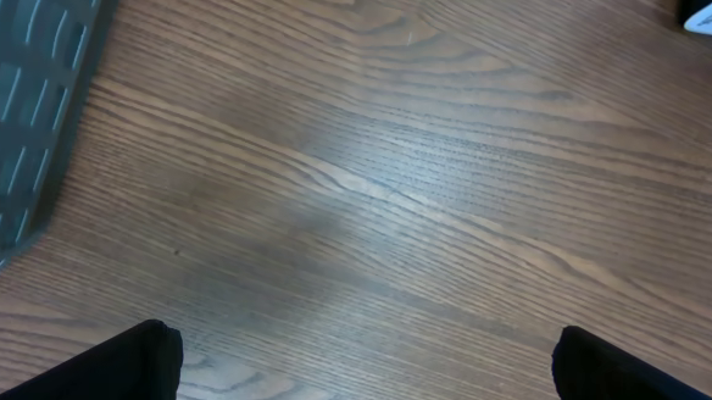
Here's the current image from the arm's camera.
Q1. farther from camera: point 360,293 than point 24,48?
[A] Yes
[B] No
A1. [A]

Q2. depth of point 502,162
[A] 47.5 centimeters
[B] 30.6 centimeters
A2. [B]

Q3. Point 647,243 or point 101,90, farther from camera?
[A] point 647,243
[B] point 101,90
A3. [A]

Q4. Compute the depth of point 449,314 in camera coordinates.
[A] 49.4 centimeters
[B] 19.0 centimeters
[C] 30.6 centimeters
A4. [C]

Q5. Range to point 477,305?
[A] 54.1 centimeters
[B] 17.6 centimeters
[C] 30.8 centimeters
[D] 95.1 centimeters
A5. [C]

